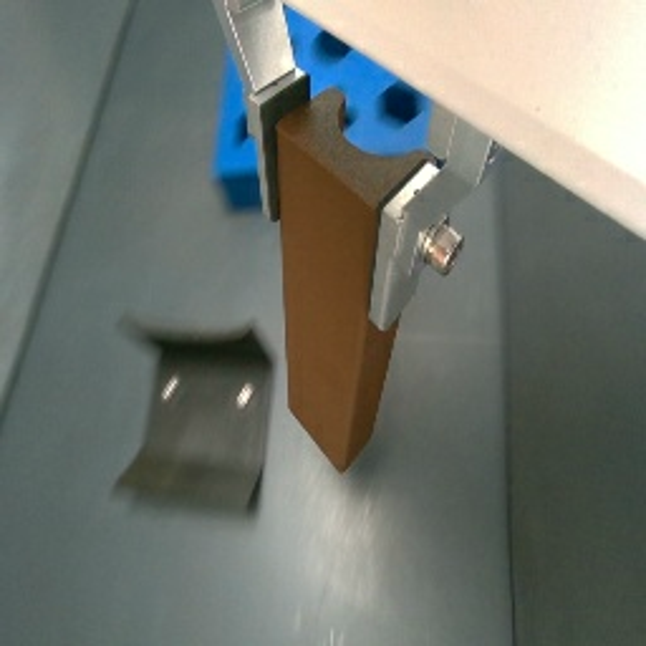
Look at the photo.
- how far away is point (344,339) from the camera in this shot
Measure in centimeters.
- ~15.7 cm.
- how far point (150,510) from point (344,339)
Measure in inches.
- ~11.3 in.
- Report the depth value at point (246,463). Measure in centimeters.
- ~34.9 cm.
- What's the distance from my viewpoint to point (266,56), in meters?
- ~0.125 m.
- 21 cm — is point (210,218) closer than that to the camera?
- No.
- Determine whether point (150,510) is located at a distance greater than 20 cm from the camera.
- Yes.
